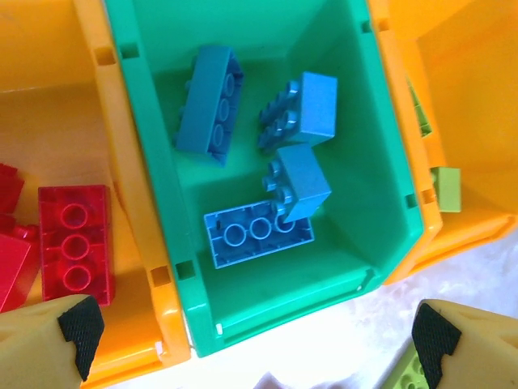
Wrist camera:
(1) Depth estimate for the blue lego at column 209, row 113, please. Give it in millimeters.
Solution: about 174 millimeters
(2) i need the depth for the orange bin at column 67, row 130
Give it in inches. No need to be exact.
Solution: about 7 inches
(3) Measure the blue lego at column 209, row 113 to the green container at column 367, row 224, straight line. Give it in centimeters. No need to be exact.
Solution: about 11 centimeters
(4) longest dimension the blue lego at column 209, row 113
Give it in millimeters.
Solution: about 64 millimeters
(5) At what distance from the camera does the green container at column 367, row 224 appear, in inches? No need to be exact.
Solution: about 7 inches
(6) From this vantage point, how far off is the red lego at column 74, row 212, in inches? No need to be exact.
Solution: about 7 inches
